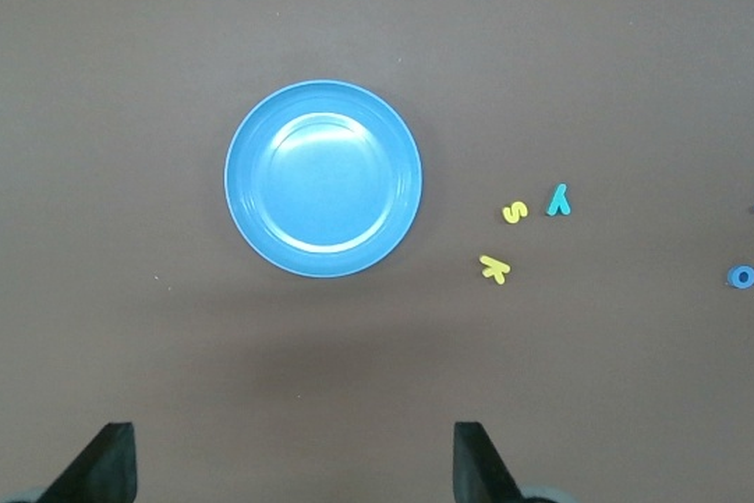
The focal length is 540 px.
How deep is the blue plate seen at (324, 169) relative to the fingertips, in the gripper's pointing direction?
About 403 mm along the axis.
